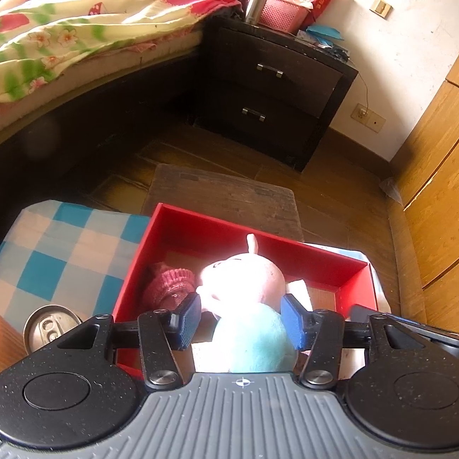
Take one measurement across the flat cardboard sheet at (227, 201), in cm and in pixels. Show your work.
Actual span ≈ 26.0 cm
Opposite edges: (149, 188), (298, 213)
Apparent span = √((298 - 149)² + (213 - 188)²) = 151 px
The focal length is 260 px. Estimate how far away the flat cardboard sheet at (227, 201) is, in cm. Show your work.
Distance = focal length · actual span / apparent span = 260 · 26.0 / 151 = 44.8 cm
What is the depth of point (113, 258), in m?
0.291
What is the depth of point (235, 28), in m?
0.672
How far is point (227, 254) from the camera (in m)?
0.319
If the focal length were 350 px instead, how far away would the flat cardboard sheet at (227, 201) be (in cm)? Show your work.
Distance = focal length · actual span / apparent span = 350 · 26.0 / 151 = 60.3 cm
